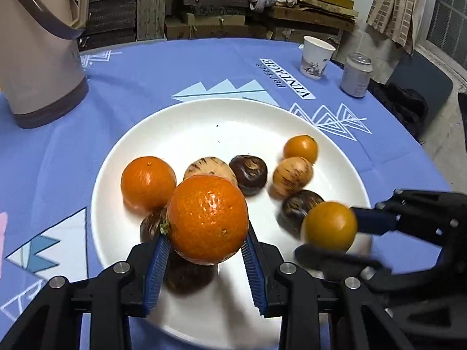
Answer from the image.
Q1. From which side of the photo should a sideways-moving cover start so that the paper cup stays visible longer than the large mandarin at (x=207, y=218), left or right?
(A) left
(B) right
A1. A

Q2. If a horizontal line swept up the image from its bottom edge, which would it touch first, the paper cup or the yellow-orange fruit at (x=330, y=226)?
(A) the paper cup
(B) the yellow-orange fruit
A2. B

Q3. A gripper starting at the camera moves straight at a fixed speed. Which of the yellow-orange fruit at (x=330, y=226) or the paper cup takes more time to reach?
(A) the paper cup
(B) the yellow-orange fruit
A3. A

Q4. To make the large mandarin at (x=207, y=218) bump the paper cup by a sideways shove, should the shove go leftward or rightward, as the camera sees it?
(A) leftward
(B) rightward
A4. B

